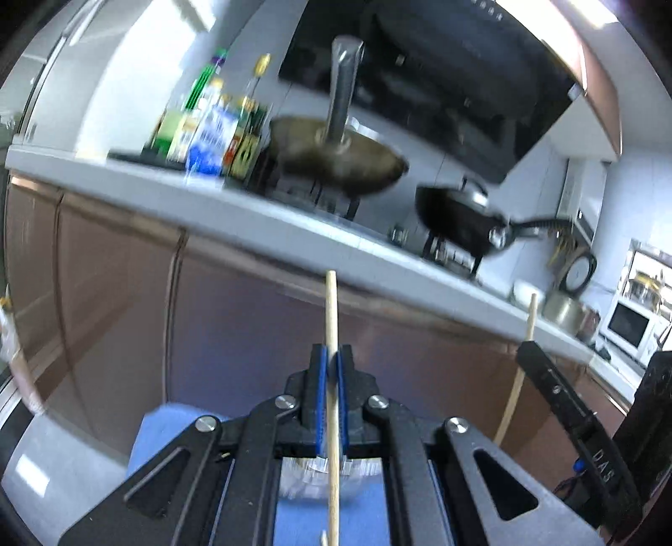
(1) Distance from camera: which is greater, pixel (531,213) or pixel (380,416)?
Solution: pixel (531,213)
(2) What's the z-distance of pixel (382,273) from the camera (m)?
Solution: 0.304
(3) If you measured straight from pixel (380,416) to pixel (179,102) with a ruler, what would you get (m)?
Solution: 0.588
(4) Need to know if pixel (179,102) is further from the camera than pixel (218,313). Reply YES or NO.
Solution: YES
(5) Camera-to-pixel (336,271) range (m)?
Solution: 0.296
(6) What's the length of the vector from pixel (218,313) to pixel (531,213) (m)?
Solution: 1.317
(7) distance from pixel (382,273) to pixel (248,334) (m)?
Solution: 0.187
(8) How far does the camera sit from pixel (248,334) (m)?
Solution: 0.319
